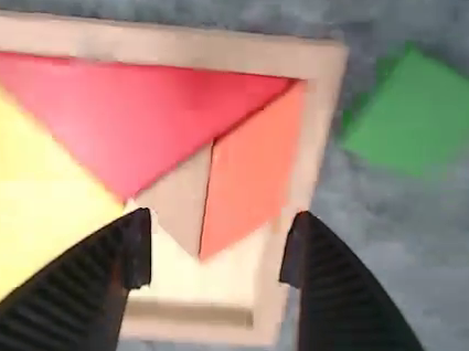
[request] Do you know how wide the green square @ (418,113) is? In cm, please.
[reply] 4 cm
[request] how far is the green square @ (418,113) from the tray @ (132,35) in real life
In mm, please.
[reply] 87 mm
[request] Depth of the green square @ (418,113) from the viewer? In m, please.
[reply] 0.15 m
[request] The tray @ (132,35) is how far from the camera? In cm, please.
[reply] 14 cm
